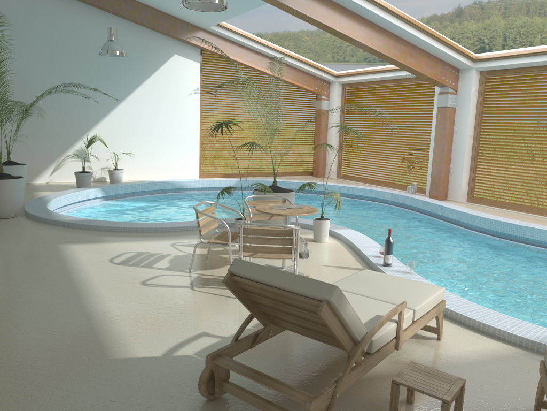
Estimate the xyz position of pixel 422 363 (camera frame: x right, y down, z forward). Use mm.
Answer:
(1059, 1120, 3372)

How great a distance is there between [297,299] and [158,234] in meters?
4.88

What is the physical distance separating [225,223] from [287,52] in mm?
9926

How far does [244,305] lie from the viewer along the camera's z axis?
2822 mm

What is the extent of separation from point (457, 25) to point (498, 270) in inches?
549

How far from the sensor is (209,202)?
555 cm

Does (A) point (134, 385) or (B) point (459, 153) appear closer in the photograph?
(A) point (134, 385)

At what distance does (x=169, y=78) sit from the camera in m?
12.9

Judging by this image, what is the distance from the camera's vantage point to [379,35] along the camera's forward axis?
31.6 feet

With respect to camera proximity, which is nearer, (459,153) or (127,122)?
(459,153)

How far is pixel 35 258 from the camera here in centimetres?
554

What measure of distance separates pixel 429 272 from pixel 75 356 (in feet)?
15.4

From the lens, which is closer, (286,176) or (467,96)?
(467,96)

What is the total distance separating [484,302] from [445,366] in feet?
7.73

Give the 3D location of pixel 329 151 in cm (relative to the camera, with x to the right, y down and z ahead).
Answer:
(182, -175, 1544)

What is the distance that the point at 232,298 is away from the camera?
4479 mm

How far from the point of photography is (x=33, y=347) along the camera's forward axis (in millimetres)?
3401

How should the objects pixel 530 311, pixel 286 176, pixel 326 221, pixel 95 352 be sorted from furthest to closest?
pixel 286 176 → pixel 326 221 → pixel 530 311 → pixel 95 352

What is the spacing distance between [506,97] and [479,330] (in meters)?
8.17

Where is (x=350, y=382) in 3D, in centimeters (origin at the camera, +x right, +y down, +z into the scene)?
(42, 95, 255)

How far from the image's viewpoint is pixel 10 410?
2660mm

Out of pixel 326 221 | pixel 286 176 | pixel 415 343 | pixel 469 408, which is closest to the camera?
pixel 469 408

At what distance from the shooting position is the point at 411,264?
5.16 meters
